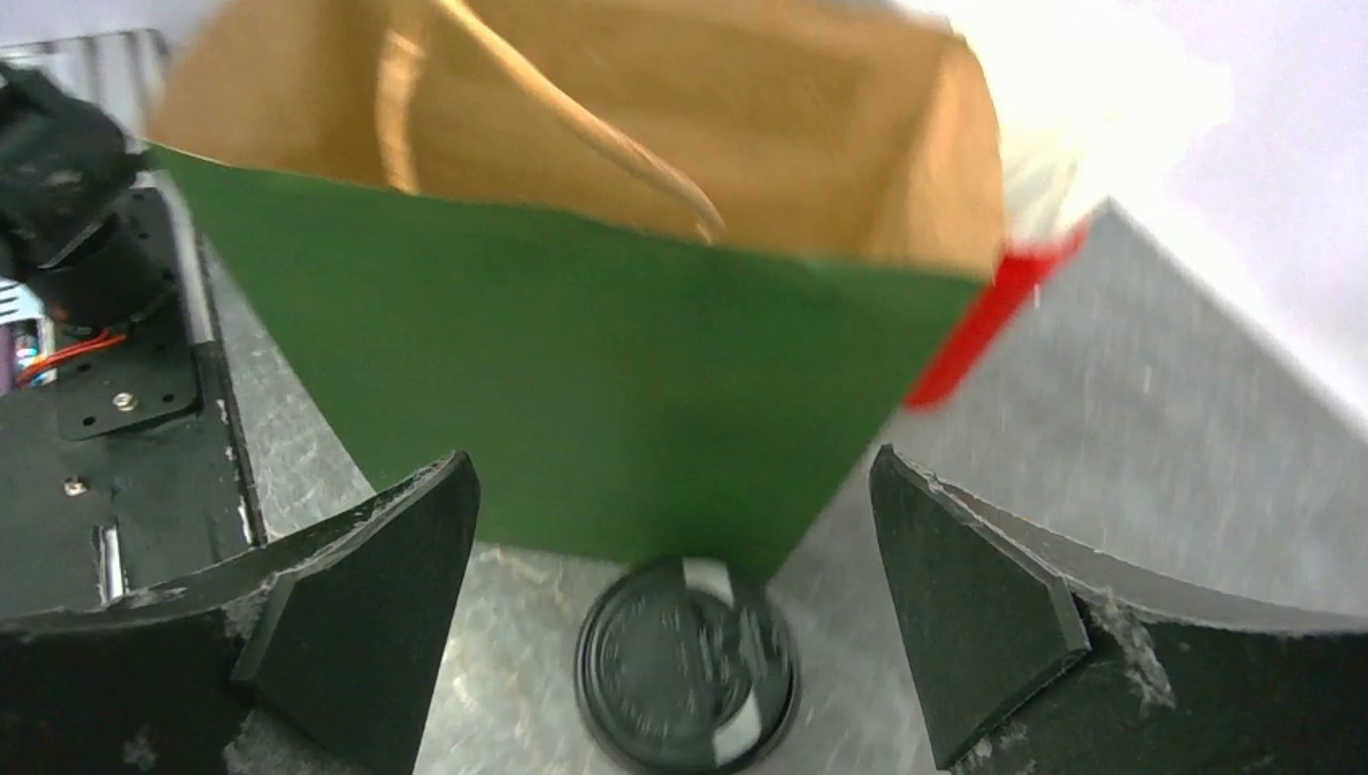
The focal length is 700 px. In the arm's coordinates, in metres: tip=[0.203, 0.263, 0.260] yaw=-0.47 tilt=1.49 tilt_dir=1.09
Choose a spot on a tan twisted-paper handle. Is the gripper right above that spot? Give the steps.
Tan twisted-paper handle: at (647, 168)
Where the gripper would land: (629, 646)
Offset right in the image ≈ -0.005 m (as if seen from straight overhead; perspective puts the point's pixel right of the landing spot)
Offset up in the image ≈ 0.161 m
Image right, in the arm's axes = (cos(yaw), sin(yaw)) = (cos(-0.47), sin(-0.47)) = (0.892, -0.453)
Image up, in the arm's axes = (-sin(yaw), cos(yaw)) = (0.453, 0.892)
Move = offset right * image right + offset up * image up = -0.005 * (0.892, -0.453) + 0.161 * (0.453, 0.892) = (0.068, 0.146) m
Goal = tip + move = (0.203, 0.263) + (0.068, 0.146) = (0.271, 0.409) m
Distance to move = sqrt(0.068^2 + 0.146^2) = 0.161 m
Lined up (within 0.02 m)? 0.161 >= 0.02, so no
